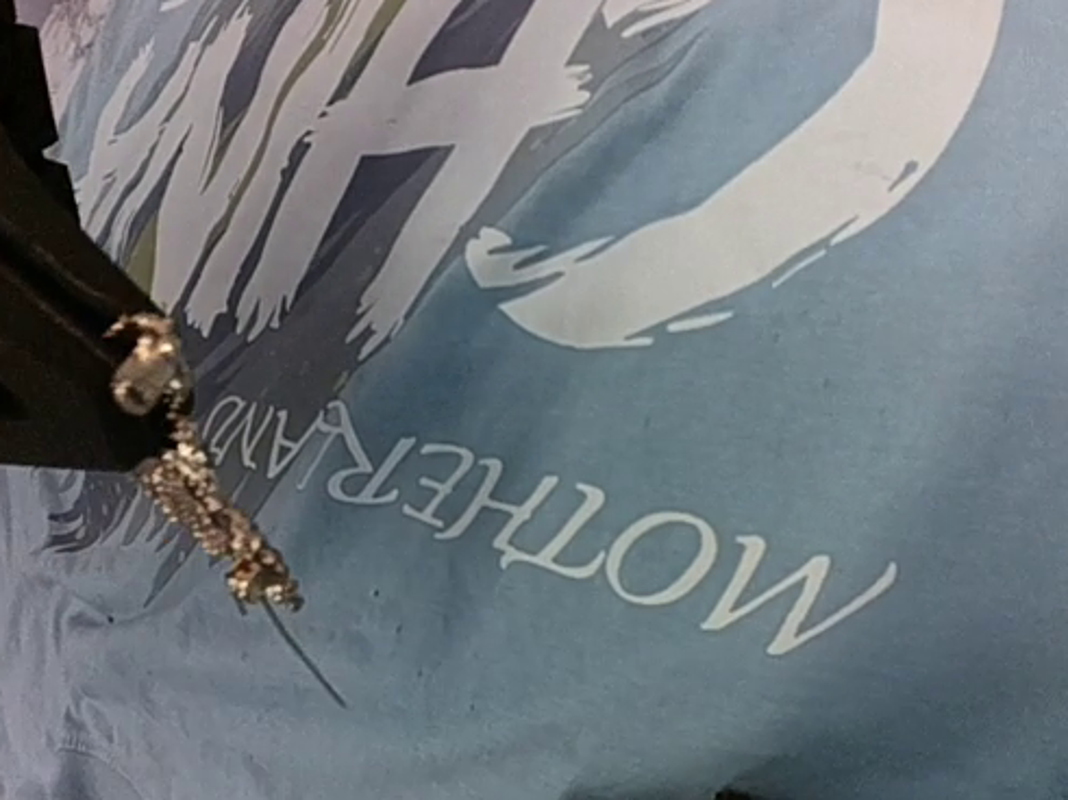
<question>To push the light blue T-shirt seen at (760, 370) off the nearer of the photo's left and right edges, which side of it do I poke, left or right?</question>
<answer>left</answer>
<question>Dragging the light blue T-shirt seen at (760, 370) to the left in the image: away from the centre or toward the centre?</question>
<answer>toward the centre</answer>
